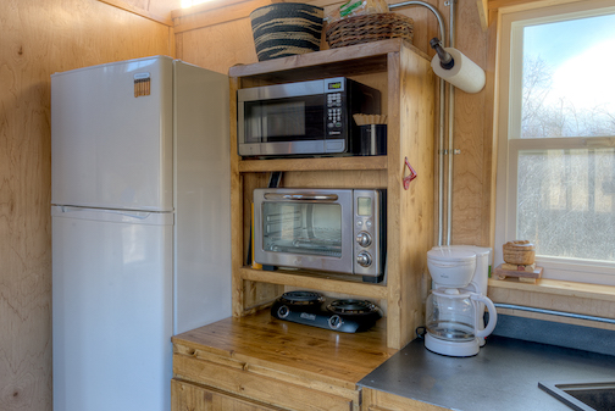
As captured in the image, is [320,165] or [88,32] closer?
[320,165]

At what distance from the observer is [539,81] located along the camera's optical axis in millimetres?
2000

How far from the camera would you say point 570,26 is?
1.96 metres

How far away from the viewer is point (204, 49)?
2690 mm

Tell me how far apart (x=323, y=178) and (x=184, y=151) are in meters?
0.61

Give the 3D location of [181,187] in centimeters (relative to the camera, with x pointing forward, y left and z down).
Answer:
(187, 45, -6)

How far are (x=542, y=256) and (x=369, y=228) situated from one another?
0.68 metres

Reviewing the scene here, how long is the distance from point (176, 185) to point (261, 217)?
34 centimetres

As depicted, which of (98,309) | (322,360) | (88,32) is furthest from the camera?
(88,32)

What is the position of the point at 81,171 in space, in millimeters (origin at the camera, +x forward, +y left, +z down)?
(2005, 868, -125)

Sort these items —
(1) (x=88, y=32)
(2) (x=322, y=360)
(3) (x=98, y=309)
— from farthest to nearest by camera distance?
(1) (x=88, y=32) > (3) (x=98, y=309) > (2) (x=322, y=360)

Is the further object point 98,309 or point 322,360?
point 98,309

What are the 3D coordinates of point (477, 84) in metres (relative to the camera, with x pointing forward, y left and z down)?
(1.95, -0.58, -0.41)

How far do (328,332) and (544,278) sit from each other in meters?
0.78

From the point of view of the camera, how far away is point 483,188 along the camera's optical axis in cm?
202

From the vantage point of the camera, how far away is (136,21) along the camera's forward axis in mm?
2633

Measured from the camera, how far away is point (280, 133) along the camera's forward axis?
6.31 ft

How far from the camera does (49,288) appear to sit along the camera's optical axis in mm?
2168

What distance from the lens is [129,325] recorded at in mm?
1848

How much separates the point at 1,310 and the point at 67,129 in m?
0.76

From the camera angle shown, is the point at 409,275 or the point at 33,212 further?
the point at 33,212

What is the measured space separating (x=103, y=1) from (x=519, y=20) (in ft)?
5.73

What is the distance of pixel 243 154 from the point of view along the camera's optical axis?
2013 millimetres
